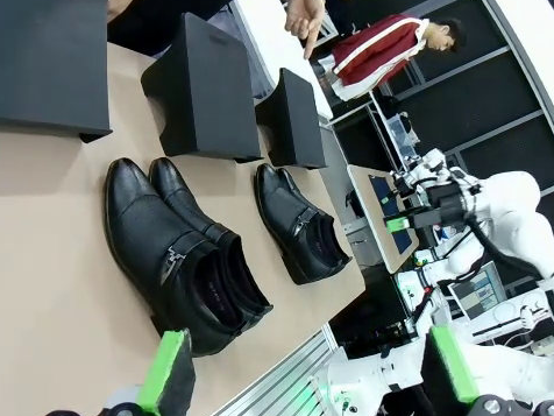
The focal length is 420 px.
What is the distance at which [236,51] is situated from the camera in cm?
79.7

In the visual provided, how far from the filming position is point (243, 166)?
2.873 ft

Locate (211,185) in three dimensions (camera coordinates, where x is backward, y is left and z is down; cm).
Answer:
(-74.4, 11.7, -3.9)

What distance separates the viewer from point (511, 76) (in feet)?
12.83

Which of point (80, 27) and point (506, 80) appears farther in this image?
point (506, 80)

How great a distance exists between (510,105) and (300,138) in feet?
12.83

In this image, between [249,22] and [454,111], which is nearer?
[249,22]

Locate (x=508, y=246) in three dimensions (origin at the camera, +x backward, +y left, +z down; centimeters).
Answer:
(-75.3, -46.0, 7.5)

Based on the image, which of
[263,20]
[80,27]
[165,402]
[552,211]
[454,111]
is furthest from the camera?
[454,111]

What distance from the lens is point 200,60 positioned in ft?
2.22

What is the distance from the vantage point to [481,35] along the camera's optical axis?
397.6 cm

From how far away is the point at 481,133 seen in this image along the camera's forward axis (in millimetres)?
4157

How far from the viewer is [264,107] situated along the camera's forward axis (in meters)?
1.03

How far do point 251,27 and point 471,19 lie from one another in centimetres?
376.2

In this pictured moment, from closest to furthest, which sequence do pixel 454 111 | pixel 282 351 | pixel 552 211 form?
pixel 282 351
pixel 552 211
pixel 454 111

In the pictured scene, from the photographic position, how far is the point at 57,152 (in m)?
0.47

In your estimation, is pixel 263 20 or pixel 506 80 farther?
pixel 506 80

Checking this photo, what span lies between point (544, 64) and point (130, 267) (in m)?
4.48

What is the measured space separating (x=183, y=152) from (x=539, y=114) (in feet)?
14.38

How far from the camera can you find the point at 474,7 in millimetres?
3955

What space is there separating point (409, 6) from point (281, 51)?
11.870 ft

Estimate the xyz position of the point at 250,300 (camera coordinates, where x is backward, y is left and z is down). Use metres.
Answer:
(-0.540, 0.035, 0.119)

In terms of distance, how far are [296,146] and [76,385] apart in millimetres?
751
